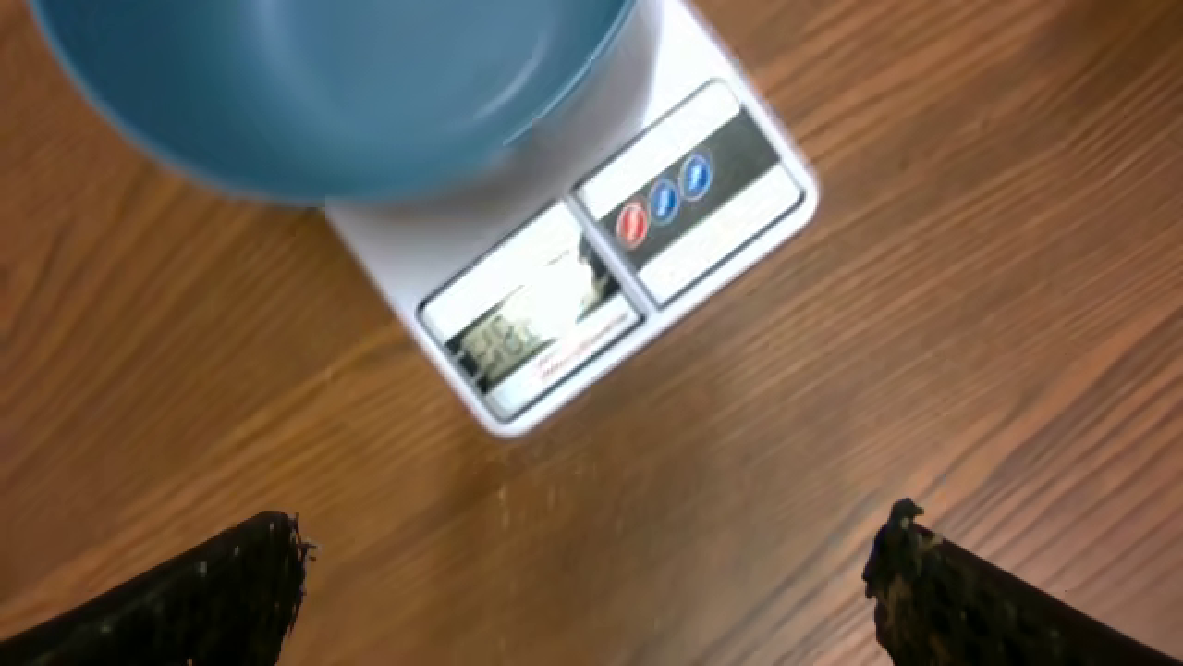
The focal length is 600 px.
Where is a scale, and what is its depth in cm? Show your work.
Location: (540, 269)
Opposite edges: (409, 332), (749, 86)
Span in pixels = sqrt((749 - 409)^2 + (332 - 86)^2) = 420 px
Actual span: about 15.4 cm
Distance = focal length * actual span / span in pixels = 600 * 15.4 / 420 = 22.0 cm
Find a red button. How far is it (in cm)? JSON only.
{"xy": [634, 219], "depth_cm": 22.0}
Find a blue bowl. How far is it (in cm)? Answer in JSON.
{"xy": [309, 100], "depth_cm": 20.8}
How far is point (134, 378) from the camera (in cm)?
25.9
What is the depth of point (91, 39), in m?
0.156
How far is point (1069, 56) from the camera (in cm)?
22.5
